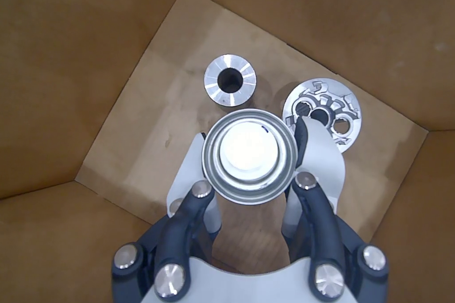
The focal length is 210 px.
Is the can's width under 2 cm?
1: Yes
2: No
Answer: 2
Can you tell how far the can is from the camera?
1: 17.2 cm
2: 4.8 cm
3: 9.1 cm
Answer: 3
